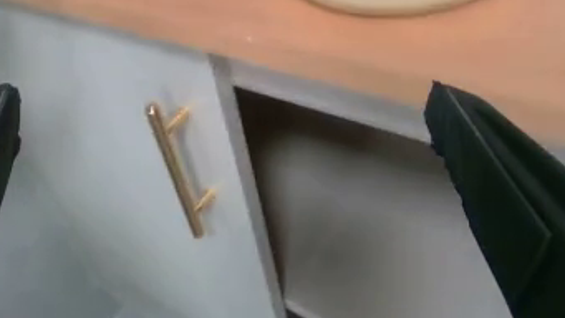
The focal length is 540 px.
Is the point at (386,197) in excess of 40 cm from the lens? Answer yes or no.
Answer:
Yes
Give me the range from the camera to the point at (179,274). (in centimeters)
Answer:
Approx. 65.6 cm
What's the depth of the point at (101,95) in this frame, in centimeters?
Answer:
Approx. 44.1 cm
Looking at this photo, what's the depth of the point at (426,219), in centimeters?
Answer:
Approx. 63.1 cm
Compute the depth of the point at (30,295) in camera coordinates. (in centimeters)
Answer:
Approx. 84.4 cm
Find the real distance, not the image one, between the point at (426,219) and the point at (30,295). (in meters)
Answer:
Approx. 0.618 m
